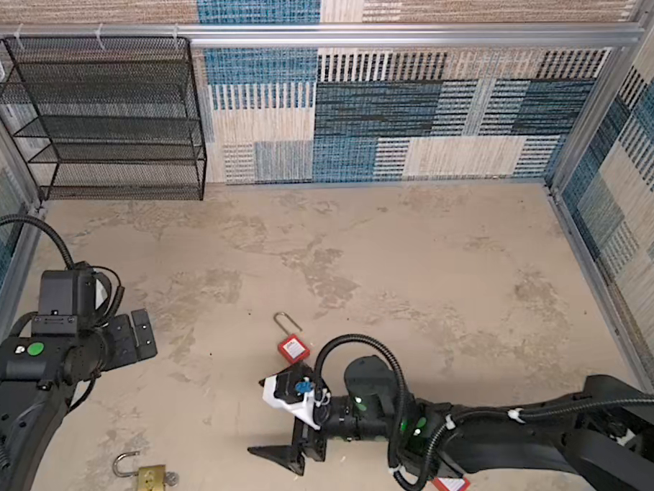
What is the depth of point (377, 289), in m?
1.06
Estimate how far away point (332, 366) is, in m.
0.94
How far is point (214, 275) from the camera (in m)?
1.08
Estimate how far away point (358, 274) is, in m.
1.08
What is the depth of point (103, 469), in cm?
84.2
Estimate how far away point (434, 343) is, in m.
0.99
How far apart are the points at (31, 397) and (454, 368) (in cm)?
70.7
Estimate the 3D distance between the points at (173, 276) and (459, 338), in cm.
55.2
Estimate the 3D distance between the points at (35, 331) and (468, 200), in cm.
95.0
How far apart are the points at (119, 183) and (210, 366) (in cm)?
51.2
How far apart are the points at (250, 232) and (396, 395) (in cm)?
58.9
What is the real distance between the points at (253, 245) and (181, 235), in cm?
15.6
